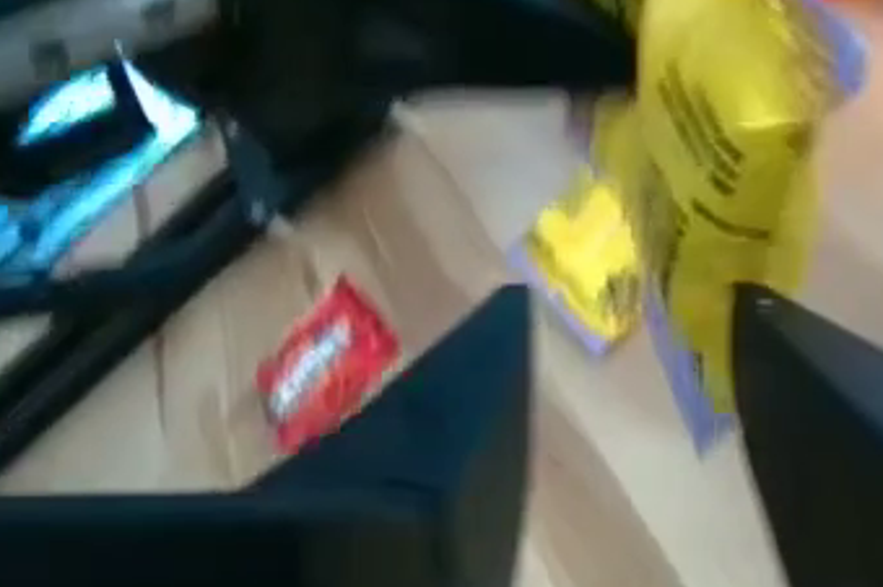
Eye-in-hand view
**Question:** Scanning the photo from top to bottom, do you reach the red packet at <325, 367> after the yellow candy packet at <751, 61>?
**Answer:** yes

**Question:** If the items were listed from top to bottom as they appear in the image, would the red packet at <325, 367> come after the yellow candy packet at <751, 61>?
**Answer:** yes

**Question:** In which direction, leftward or rightward from the camera, would a sideways sweep of the red packet at <325, 367> bring it into contact with the yellow candy packet at <751, 61>?
**Answer:** rightward

**Question:** If a line-scan sensor read this frame column by column starting from the left edge, which would it capture first, the yellow candy packet at <751, 61> or the red packet at <325, 367>?
**Answer:** the red packet

